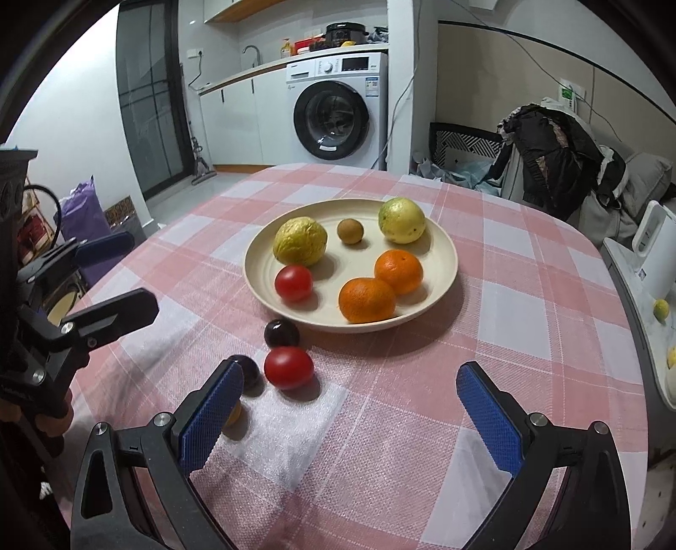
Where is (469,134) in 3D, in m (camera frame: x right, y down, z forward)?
(0.918, -1.201, 1.558)

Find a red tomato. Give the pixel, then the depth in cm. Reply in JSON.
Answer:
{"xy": [288, 367], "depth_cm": 14.0}

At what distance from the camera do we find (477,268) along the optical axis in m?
0.241

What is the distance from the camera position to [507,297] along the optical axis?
21.0 centimetres

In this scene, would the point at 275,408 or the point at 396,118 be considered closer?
the point at 275,408

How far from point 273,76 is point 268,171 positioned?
177.4 cm

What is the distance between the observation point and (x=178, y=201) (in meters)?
1.952

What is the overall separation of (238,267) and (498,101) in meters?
2.210

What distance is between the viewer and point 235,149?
217.8 centimetres

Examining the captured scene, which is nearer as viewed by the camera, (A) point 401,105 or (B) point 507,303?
(B) point 507,303

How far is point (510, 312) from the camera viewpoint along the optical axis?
19.7 cm

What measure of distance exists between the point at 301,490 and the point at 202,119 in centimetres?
333.2

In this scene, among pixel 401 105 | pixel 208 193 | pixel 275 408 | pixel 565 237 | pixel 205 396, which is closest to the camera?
pixel 205 396

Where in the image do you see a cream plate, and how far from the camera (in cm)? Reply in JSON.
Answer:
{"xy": [444, 253], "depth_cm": 23.3}

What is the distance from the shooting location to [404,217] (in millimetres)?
236

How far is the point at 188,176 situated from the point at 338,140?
2.008 meters

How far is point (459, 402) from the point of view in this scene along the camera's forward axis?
0.473ft

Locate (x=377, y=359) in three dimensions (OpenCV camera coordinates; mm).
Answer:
(19, 46, 172)

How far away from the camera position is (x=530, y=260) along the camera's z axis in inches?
9.91
